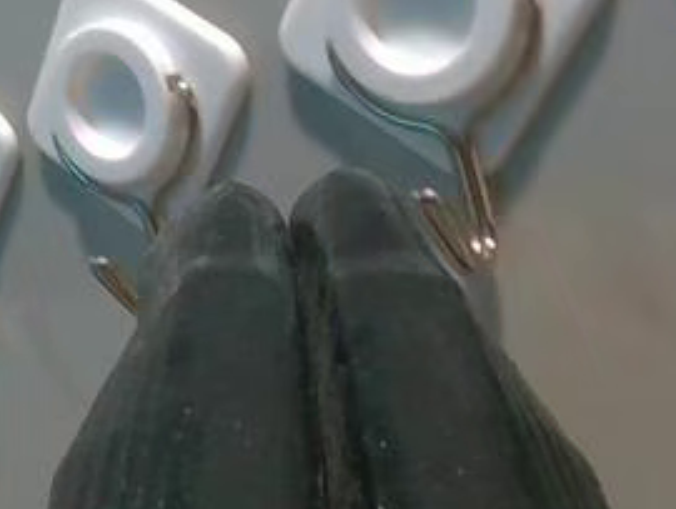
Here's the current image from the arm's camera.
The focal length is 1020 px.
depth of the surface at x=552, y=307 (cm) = 14.2
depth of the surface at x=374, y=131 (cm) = 15.0
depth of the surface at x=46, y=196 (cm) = 18.9
